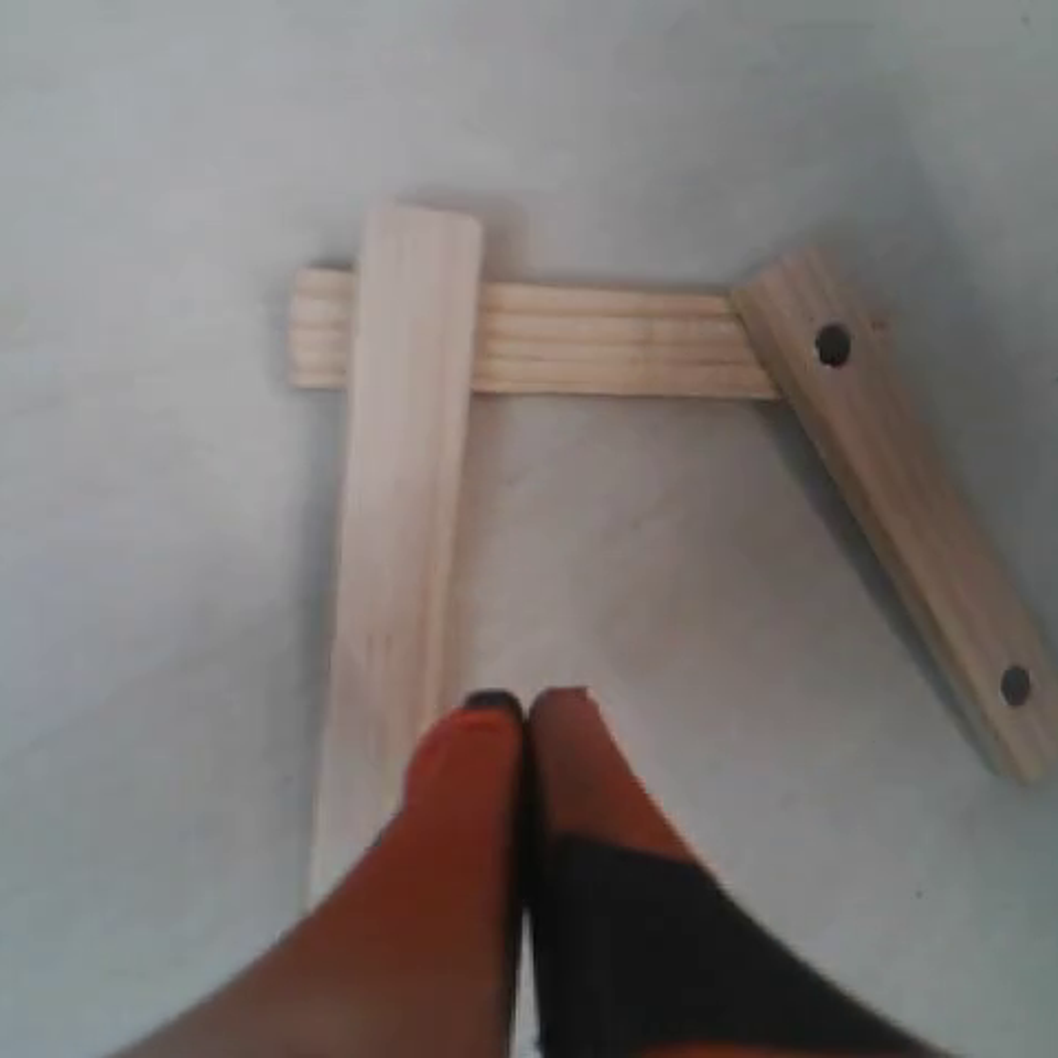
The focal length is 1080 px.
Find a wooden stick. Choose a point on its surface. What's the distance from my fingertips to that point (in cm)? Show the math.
Where the fingertips would meet: pixel (534, 769), depth ≈ 12.0 cm
Wooden stick: pixel (827, 362), depth ≈ 19.2 cm
Forward = object depth - fingertip depth = 19.2 - 12.0 = 7.2 cm
Right of the fingertips ≈ 5.3 cm
Down from the fingertips ≈ -5.3 cm
Total distance = √(forward² + right² + down²) = √(7.2² + 5.3² + (-5.3)²) = 10.4 cm
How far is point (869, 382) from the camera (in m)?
0.192
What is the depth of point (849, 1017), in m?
0.063
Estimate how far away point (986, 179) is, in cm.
22.4
